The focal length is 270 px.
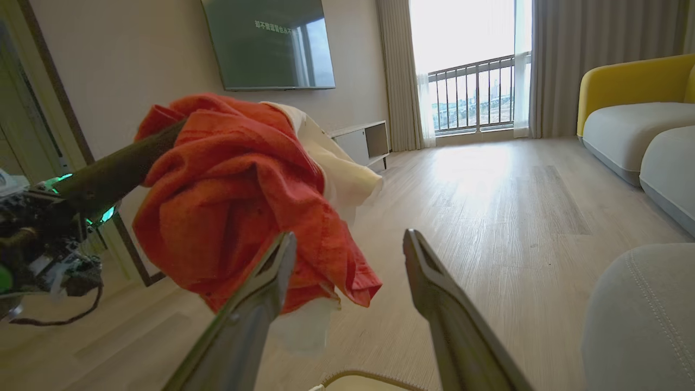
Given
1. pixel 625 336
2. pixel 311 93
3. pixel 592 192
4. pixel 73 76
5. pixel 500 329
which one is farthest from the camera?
pixel 311 93

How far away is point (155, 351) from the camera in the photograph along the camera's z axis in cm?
85.0

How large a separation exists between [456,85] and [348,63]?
1.464 m

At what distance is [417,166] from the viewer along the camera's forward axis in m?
2.613

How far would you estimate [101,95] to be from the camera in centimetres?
113.2

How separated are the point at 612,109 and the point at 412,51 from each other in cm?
206.3

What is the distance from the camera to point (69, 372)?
0.823 m

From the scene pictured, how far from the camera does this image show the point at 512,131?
3065 mm

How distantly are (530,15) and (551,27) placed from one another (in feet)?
0.875

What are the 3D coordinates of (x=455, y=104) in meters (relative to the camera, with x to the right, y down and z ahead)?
(1.377, -1.147, 3.368)

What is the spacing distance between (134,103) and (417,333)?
1.536m

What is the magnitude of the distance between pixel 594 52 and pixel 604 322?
3.192 meters

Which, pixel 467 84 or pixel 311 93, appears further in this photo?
pixel 467 84

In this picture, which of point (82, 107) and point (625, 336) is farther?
point (82, 107)

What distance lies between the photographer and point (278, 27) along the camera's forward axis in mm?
1869

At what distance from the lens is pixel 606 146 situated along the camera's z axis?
1561 mm

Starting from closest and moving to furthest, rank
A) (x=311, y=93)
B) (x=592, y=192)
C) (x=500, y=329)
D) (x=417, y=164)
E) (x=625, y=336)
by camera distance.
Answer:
(x=625, y=336) → (x=500, y=329) → (x=592, y=192) → (x=311, y=93) → (x=417, y=164)

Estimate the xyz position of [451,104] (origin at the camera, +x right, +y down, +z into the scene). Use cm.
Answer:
(133.8, -115.4, 339.1)

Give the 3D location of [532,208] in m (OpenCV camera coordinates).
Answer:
(0.939, 0.066, 1.337)

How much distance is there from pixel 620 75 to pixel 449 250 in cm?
206.3

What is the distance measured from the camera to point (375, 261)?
1.117 meters

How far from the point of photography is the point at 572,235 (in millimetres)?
1044

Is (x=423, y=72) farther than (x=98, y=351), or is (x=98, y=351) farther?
(x=423, y=72)
